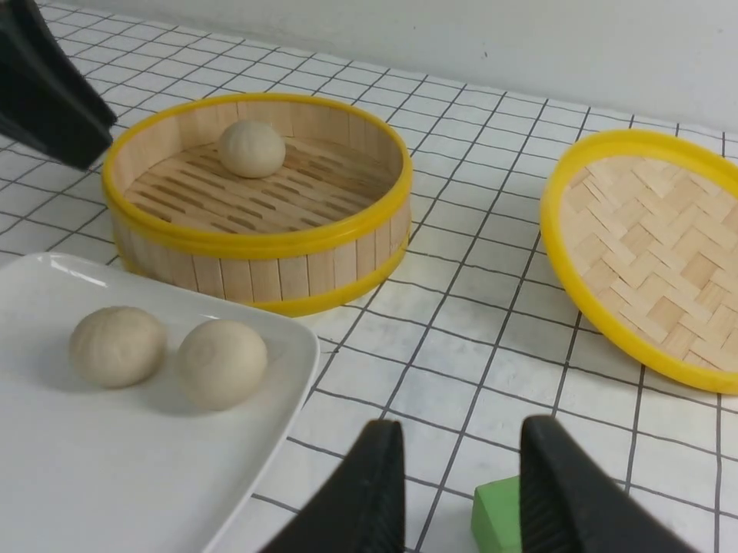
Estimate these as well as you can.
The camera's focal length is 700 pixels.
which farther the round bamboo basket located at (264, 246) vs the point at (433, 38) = The point at (433, 38).
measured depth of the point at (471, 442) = 39.7 centimetres.
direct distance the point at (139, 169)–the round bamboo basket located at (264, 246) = 15.9 centimetres.
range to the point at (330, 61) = 84.1 centimetres.
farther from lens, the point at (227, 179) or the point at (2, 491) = The point at (227, 179).
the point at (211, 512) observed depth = 35.8 centimetres.
